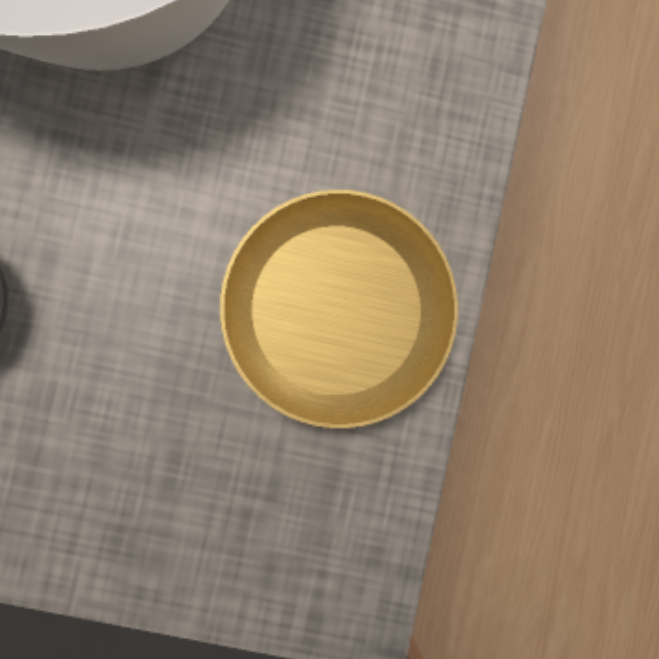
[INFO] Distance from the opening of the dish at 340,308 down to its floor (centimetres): 2.5
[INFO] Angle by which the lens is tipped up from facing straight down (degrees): 4
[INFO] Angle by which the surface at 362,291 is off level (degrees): 0
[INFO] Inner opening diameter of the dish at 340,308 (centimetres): 12.9
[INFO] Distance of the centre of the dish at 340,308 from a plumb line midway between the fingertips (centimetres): 7.9
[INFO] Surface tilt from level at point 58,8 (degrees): 0
